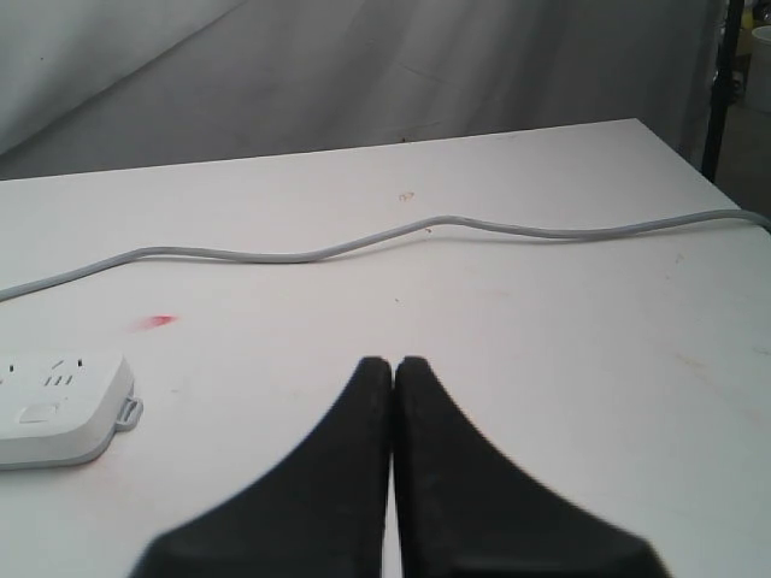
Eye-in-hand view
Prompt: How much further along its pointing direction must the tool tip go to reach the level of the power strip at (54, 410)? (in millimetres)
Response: 181 mm.

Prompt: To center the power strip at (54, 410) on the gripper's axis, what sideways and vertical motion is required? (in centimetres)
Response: Left 18.0 cm / down 11.7 cm.

